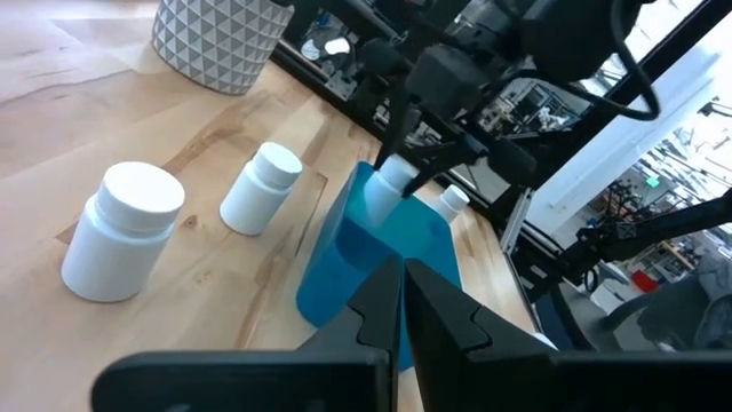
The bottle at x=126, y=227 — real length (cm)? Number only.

8.2

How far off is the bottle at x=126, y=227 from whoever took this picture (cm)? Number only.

18.0

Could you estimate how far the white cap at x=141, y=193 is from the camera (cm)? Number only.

18.1

